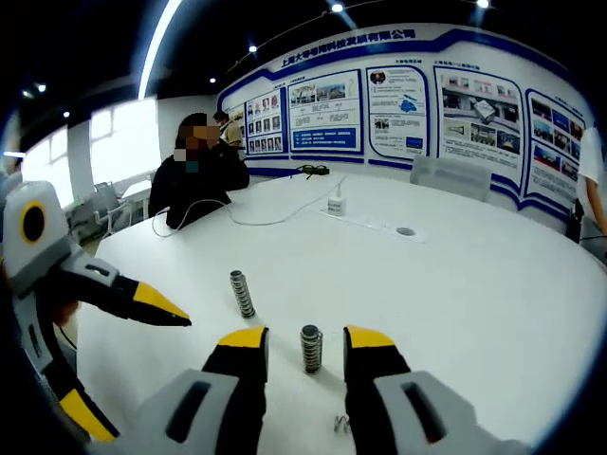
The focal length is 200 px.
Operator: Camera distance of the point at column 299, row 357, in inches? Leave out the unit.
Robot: 6.1
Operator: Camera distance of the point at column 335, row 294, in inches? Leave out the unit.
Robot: 9.2
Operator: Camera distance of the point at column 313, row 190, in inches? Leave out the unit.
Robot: 28.4
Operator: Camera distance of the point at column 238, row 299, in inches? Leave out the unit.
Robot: 7.5
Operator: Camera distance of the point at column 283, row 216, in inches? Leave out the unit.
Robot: 18.9
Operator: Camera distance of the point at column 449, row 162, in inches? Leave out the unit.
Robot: 28.8
